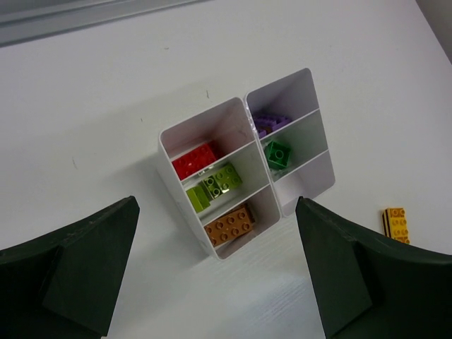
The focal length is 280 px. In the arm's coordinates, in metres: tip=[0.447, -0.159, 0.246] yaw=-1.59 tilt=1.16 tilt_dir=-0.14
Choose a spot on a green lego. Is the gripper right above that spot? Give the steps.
Green lego: pixel (277, 152)
Going straight down, the gripper lands at: (176, 231)
Offset right in the picture: about 0.140 m
Offset up in the picture: about 0.113 m
Picture right, in the arm's axes = (cos(yaw), sin(yaw)) = (cos(-1.59), sin(-1.59)) = (-0.019, -1.000)
Picture up, in the arm's axes = (-sin(yaw), cos(yaw)) = (1.000, -0.019)
Move = offset right * picture right + offset up * picture up = 0.140 * (-0.019, -1.000) + 0.113 * (1.000, -0.019) = (0.110, -0.142) m
New position = tip + move = (0.447, -0.159) + (0.110, -0.142) = (0.557, -0.301) m
Length of the move = sqrt(0.110^2 + (-0.142)^2) = 0.180 m
Lined up (within 0.02 m)? 0.180 >= 0.02, so no
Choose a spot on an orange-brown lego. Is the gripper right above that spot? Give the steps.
Orange-brown lego: pixel (233, 225)
Going straight down, the gripper lands at: (176, 231)
Offset right in the picture: about 0.071 m
Offset up in the picture: about 0.005 m
Picture right, in the arm's axes = (cos(yaw), sin(yaw)) = (cos(-1.59), sin(-1.59)) = (-0.019, -1.000)
Picture up, in the arm's axes = (-sin(yaw), cos(yaw)) = (1.000, -0.019)
Move = offset right * picture right + offset up * picture up = 0.071 * (-0.019, -1.000) + 0.005 * (1.000, -0.019) = (0.004, -0.071) m
New position = tip + move = (0.447, -0.159) + (0.004, -0.071) = (0.451, -0.230) m
Length of the move = sqrt(0.004^2 + (-0.071)^2) = 0.071 m
Lined up (within 0.02 m)? 0.071 >= 0.02, so no
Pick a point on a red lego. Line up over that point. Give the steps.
Red lego: pixel (205, 155)
Going straight down, the gripper lands at: (176, 231)
Offset right in the picture: about 0.028 m
Offset up in the picture: about 0.092 m
Picture right, in the arm's axes = (cos(yaw), sin(yaw)) = (cos(-1.59), sin(-1.59)) = (-0.019, -1.000)
Picture up, in the arm's axes = (-sin(yaw), cos(yaw)) = (1.000, -0.019)
Move = offset right * picture right + offset up * picture up = 0.028 * (-0.019, -1.000) + 0.092 * (1.000, -0.019) = (0.091, -0.030) m
New position = tip + move = (0.447, -0.159) + (0.091, -0.030) = (0.538, -0.189) m
Length of the move = sqrt(0.091^2 + (-0.030)^2) = 0.096 m
Lined up to begin with (within 0.02 m)? 0.096 >= 0.02, so no
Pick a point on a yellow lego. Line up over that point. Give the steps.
Yellow lego: pixel (394, 222)
Going straight down, the gripper lands at: (176, 231)
Offset right in the picture: about 0.346 m
Offset up in the picture: about 0.014 m
Picture right, in the arm's axes = (cos(yaw), sin(yaw)) = (cos(-1.59), sin(-1.59)) = (-0.019, -1.000)
Picture up, in the arm's axes = (-sin(yaw), cos(yaw)) = (1.000, -0.019)
Move = offset right * picture right + offset up * picture up = 0.346 * (-0.019, -1.000) + 0.014 * (1.000, -0.019) = (0.007, -0.346) m
New position = tip + move = (0.447, -0.159) + (0.007, -0.346) = (0.454, -0.505) m
Length of the move = sqrt(0.007^2 + (-0.346)^2) = 0.346 m
Lined up to begin with (within 0.02 m)? 0.346 >= 0.02, so no
